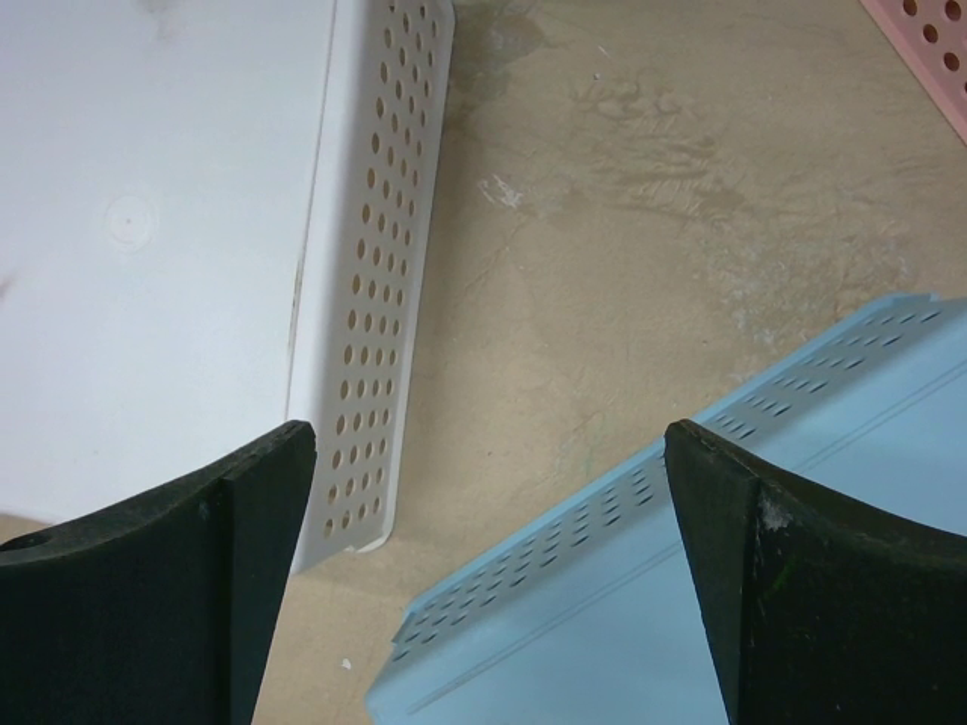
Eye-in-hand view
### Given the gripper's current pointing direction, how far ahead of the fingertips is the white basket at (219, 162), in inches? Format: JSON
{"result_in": 5.2}

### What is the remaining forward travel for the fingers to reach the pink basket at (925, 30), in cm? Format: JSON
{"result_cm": 18.6}

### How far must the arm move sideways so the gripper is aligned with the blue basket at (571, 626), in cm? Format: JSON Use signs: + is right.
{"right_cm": 2.9}

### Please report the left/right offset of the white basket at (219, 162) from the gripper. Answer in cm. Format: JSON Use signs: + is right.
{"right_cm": -10.8}

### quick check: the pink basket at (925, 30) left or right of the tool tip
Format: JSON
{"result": "right"}

